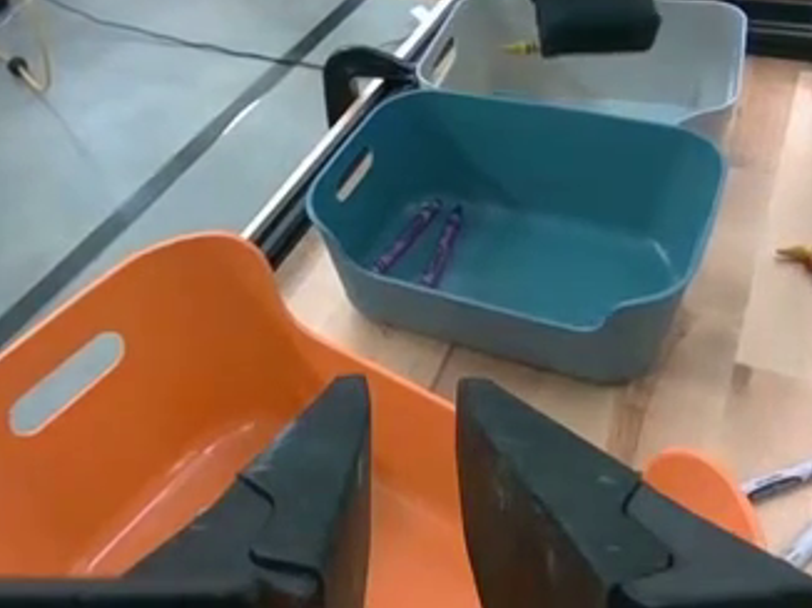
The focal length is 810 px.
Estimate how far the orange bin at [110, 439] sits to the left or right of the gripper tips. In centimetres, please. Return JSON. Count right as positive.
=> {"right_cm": -11.9}
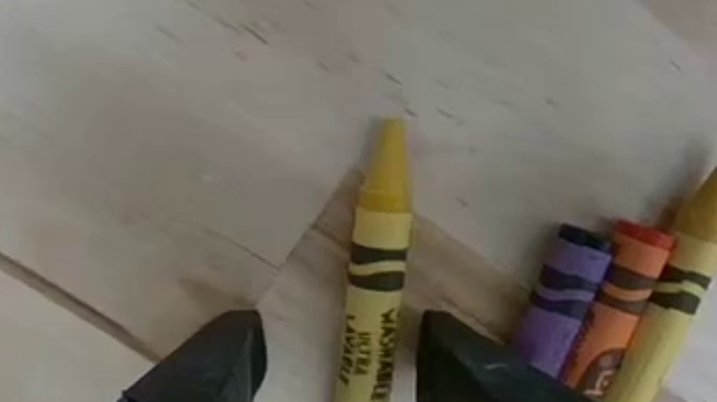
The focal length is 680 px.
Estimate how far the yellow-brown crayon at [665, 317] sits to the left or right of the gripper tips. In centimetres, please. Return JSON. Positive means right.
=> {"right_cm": 4.9}
